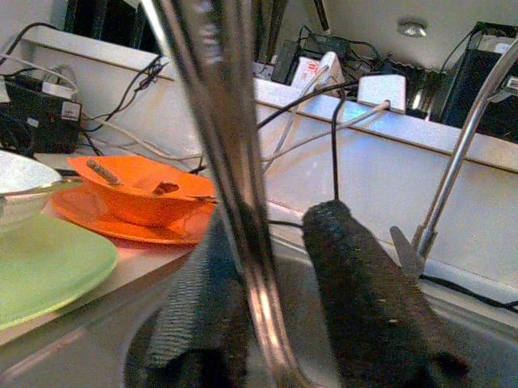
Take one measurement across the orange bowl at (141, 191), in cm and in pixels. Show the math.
True size: about 14.0 cm
Edge pixels: (74, 169), (194, 209)
Size in the image = sqrt((194 - 74)^2 + (209 - 169)^2) = 126 px
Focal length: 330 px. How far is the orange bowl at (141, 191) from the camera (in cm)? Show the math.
Distance from the camera = focal length * true size / size in the image = 330 * 14.0 / 126 = 36.7 cm
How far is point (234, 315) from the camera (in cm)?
6.3
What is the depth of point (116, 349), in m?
0.206
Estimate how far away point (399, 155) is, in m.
0.500
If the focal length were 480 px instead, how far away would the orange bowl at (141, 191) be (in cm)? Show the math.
Distance from the camera = focal length * true size / size in the image = 480 * 14.0 / 126 = 53.3 cm
